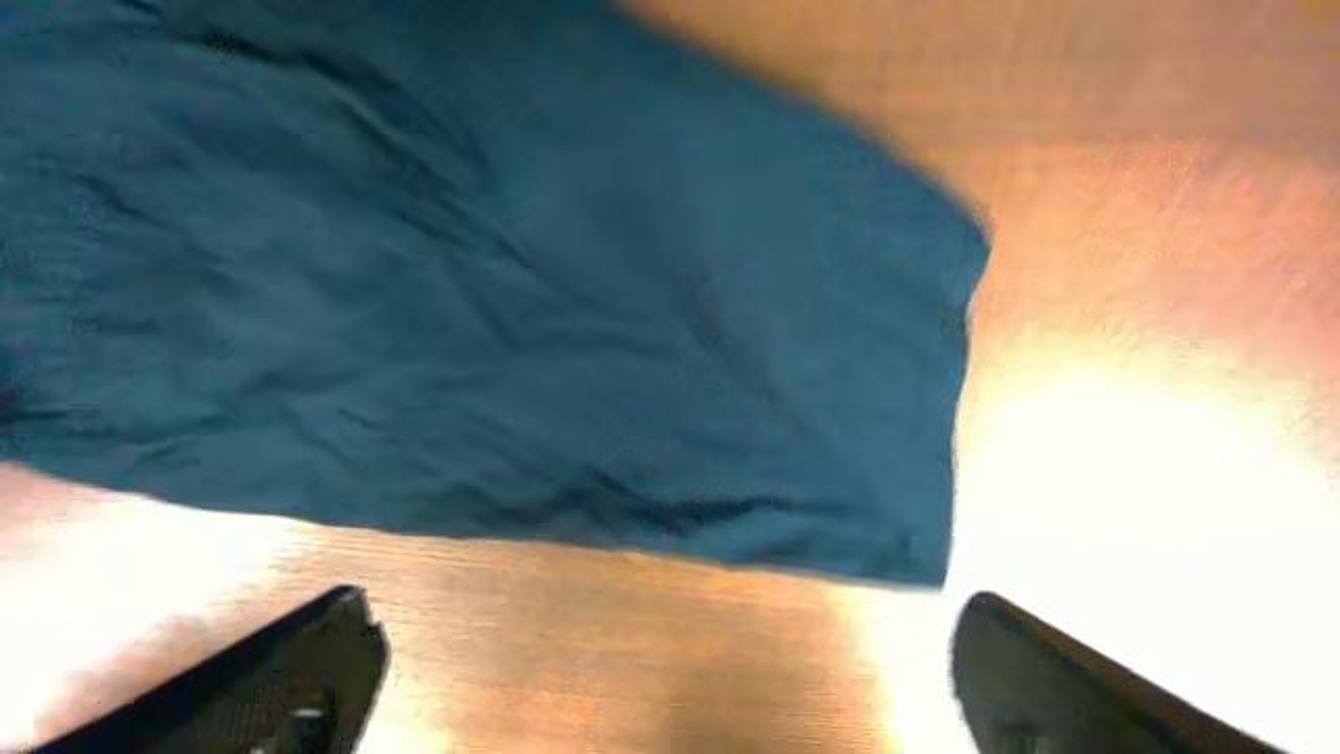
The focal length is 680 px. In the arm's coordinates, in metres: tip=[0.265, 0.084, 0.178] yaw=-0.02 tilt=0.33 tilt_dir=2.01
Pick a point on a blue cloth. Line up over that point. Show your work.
Blue cloth: pixel (463, 279)
Where the gripper would land: (734, 402)
Offset right in the image ≈ -0.115 m
Offset up in the image ≈ 0.049 m
Image right, in the arm's axes = (cos(yaw), sin(yaw)) = (cos(-0.02), sin(-0.02)) = (1.000, -0.020)
Image up, in the arm's axes = (-sin(yaw), cos(yaw)) = (0.020, 1.000)
Move = offset right × image right + offset up × image up = -0.115 × (1.000, -0.020) + 0.049 × (0.020, 1.000) = (-0.114, 0.051) m
Target = tip + move = (0.265, 0.084) + (-0.114, 0.051) = (0.151, 0.135) m
Distance to move = √((-0.114)² + 0.051²) = 0.125 m
Lined up already (within 0.02 m)? 0.125 ≥ 0.02, so no
